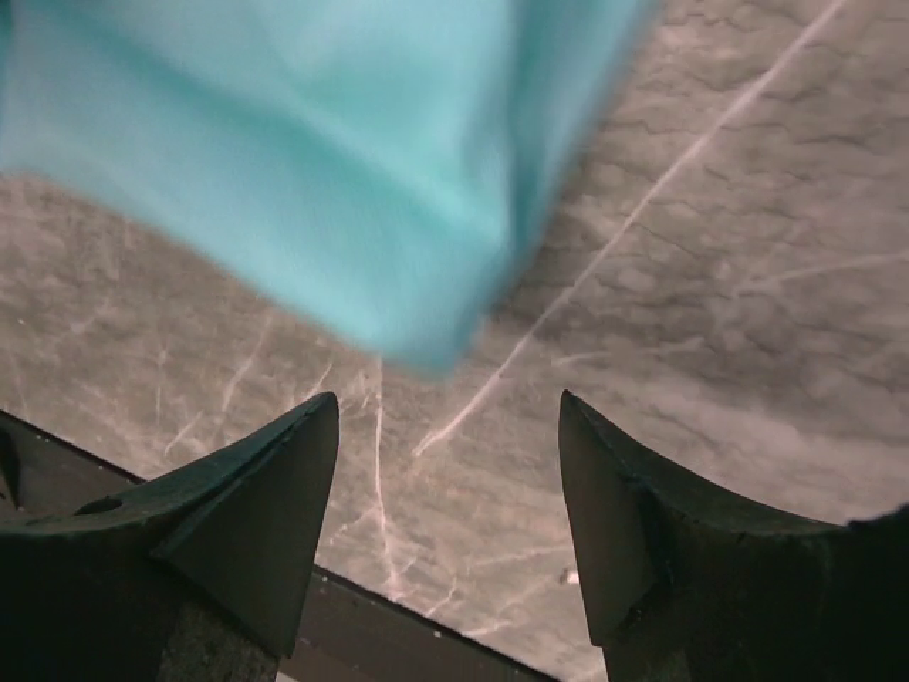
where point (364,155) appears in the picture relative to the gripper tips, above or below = above
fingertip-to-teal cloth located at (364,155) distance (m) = 0.071
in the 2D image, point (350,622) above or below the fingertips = below
